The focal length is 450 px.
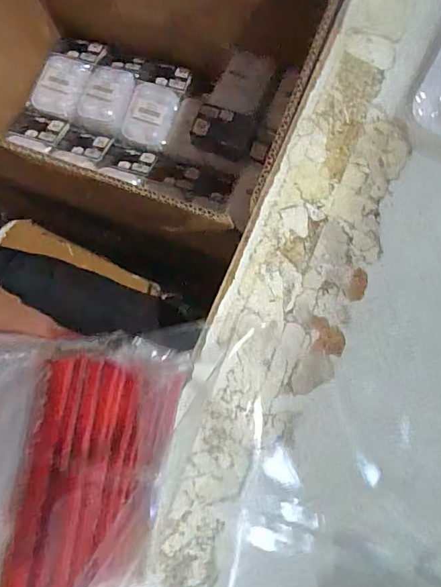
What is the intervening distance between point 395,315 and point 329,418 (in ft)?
0.277

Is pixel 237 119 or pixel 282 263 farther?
pixel 237 119

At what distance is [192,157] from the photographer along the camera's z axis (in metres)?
0.815

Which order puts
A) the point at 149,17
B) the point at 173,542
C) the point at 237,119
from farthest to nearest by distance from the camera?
the point at 149,17 > the point at 237,119 > the point at 173,542

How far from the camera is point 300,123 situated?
337 mm

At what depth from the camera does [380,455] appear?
11.77 inches

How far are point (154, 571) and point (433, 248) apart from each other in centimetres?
28.3

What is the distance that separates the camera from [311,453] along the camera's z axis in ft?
1.006

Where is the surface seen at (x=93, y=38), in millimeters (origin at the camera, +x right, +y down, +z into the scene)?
(-264, -541, 943)

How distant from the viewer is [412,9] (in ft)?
1.097

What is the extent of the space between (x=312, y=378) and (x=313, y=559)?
10.9cm

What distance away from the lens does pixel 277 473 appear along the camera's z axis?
30.8cm

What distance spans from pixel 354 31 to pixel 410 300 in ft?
0.748

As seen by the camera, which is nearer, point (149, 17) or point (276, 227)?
point (276, 227)

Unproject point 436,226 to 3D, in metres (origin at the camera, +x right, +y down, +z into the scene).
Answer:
(0.160, -0.050, 0.312)

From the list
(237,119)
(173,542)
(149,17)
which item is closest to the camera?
(173,542)

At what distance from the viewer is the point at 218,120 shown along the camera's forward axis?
0.764 metres

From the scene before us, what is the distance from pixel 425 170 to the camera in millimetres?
317

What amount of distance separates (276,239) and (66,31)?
87.5 cm

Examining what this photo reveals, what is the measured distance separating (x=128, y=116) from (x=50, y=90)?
0.587 feet

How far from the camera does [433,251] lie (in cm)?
31.1

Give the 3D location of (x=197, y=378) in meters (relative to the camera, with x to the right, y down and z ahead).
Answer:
(-0.014, 0.057, 0.323)

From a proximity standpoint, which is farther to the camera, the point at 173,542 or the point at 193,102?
the point at 193,102
